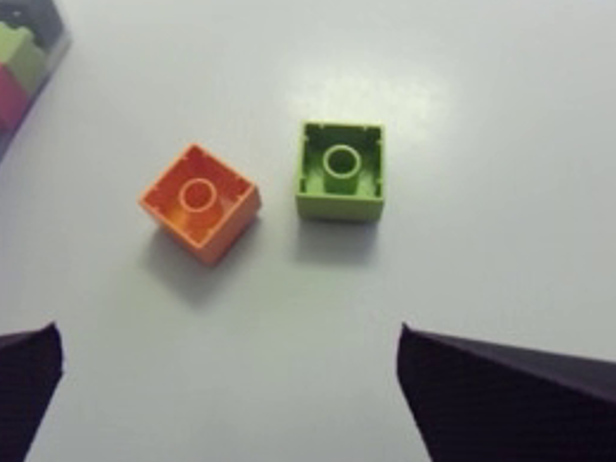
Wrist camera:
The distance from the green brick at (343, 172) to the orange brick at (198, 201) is 0.057 m.
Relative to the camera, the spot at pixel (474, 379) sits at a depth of 0.083 m.
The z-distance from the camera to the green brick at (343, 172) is 0.208 m.
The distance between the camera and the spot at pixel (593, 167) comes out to 0.215 m.
